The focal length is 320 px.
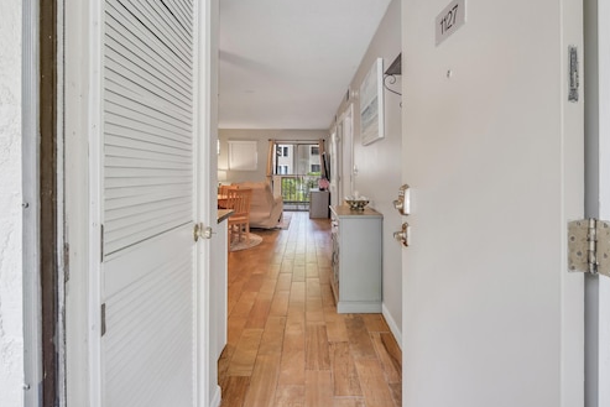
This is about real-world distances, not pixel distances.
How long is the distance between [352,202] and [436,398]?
200 centimetres

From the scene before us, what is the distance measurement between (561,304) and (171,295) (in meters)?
1.04

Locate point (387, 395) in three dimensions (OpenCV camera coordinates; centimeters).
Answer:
(42, 97, 168)

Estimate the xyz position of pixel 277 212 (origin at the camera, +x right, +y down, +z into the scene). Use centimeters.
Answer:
(-55, 15, 645)

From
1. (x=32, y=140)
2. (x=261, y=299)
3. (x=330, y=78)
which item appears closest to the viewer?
(x=32, y=140)

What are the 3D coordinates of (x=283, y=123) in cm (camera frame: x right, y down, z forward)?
(-52, -204, 780)

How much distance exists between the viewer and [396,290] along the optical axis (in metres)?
2.25

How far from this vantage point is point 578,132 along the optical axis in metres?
0.57

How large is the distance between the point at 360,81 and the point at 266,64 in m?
1.10

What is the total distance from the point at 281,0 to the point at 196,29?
1.20 meters

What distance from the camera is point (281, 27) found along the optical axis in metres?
2.57

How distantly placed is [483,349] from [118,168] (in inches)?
39.4

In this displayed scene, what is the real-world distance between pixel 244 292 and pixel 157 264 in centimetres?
221

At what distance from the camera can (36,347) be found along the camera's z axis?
0.50 m

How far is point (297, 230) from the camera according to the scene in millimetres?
6450

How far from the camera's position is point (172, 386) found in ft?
3.61

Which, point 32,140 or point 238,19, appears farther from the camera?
point 238,19

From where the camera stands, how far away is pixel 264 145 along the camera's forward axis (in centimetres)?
889

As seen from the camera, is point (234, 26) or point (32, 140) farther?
point (234, 26)

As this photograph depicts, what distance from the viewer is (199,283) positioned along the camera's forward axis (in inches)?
52.3

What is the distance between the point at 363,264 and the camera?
2672 mm

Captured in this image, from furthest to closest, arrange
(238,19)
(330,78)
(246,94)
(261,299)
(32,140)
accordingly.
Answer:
(246,94), (330,78), (261,299), (238,19), (32,140)

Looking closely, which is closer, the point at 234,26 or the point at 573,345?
the point at 573,345
